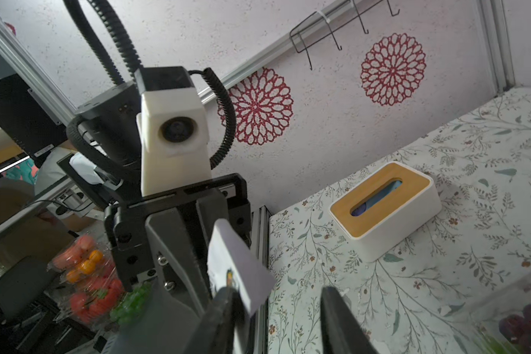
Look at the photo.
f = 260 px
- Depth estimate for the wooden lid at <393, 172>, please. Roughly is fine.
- 53 centimeters
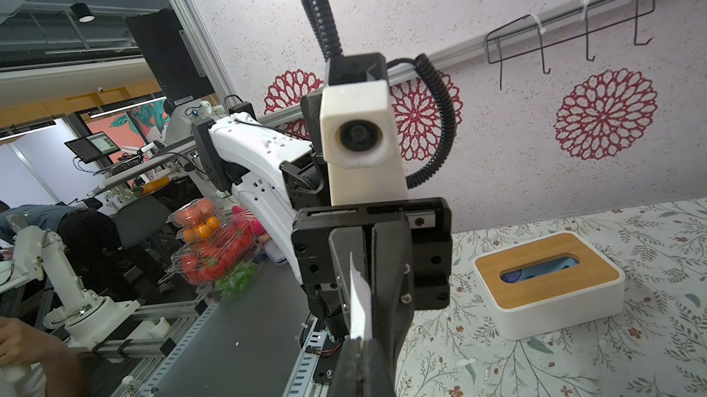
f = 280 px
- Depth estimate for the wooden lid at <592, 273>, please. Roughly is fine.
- 40 centimeters
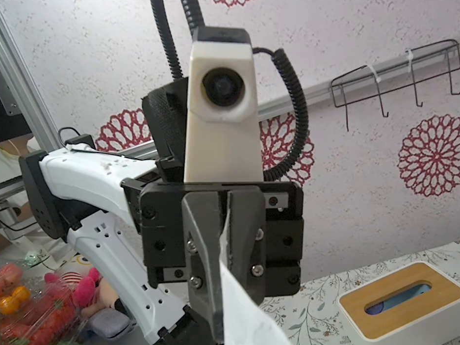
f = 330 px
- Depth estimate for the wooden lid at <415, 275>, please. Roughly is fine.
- 57 centimeters
